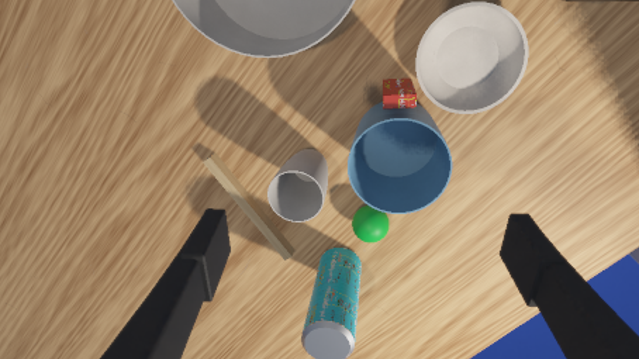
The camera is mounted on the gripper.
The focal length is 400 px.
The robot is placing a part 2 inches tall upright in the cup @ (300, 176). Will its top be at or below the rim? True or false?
True
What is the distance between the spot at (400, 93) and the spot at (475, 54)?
4 inches
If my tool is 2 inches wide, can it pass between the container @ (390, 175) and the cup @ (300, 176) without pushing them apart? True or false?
False
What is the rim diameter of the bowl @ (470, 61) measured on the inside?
4 inches
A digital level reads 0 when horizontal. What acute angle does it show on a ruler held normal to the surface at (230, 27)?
10 deg
